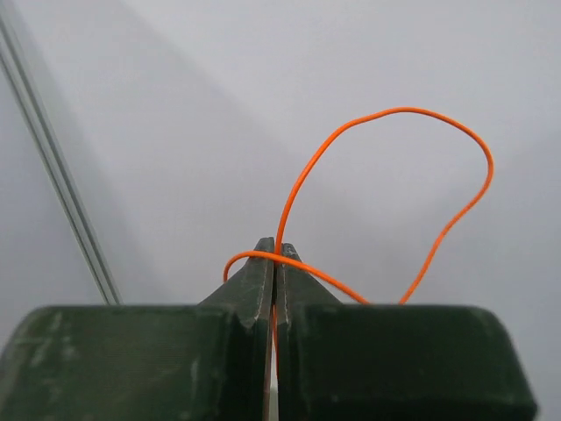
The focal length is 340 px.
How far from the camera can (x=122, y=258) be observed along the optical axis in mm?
774

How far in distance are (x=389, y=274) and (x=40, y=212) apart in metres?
0.67

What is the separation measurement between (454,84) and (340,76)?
0.12 meters

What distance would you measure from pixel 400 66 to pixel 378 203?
16.4 cm

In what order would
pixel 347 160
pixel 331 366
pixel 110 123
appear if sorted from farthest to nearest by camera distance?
pixel 110 123 → pixel 347 160 → pixel 331 366

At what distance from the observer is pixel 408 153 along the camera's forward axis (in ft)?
1.29

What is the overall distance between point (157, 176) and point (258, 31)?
0.31 metres

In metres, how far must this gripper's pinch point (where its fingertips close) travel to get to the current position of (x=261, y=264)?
0.04

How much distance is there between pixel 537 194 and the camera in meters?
0.35

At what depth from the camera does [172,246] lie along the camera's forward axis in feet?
2.20

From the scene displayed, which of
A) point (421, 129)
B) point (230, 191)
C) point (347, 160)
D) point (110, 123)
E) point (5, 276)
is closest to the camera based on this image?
point (421, 129)

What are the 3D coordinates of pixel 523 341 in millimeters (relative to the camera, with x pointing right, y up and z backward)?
(309, -168, -433)

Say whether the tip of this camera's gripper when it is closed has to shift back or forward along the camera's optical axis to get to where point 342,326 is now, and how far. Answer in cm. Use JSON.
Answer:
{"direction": "back", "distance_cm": 11.6}

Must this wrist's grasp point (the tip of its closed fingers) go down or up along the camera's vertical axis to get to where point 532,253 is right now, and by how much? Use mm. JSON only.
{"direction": "down", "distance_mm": 30}

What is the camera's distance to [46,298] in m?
0.72

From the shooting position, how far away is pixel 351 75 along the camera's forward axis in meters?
0.38

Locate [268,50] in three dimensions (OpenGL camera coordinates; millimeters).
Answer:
(-16, 192, -411)

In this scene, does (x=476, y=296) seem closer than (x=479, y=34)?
No

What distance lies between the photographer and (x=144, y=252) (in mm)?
723

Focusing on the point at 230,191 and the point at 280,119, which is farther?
the point at 230,191

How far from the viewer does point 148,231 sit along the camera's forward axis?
0.68m

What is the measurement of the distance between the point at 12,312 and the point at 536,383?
888 mm

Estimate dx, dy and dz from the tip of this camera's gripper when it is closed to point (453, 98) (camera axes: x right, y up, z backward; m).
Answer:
(0.178, 0.131, -0.197)

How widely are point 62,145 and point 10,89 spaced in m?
0.12

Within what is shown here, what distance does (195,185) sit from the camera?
564mm

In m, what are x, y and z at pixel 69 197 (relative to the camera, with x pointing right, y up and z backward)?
(-0.445, 0.026, -0.713)
